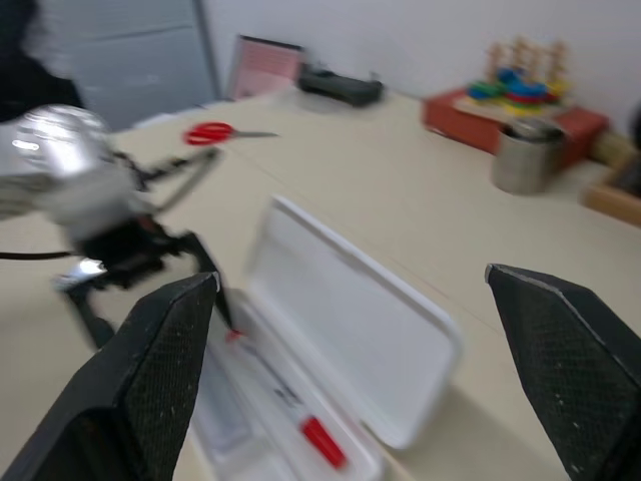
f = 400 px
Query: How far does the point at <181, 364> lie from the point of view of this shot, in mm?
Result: 76 mm
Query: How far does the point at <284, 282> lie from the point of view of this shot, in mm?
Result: 318 mm
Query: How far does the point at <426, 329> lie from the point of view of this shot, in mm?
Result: 221 mm
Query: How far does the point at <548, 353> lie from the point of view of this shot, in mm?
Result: 76 mm
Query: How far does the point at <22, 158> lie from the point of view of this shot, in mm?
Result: 248 mm
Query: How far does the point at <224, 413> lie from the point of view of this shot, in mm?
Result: 270 mm
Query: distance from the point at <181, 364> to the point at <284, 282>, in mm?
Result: 242 mm
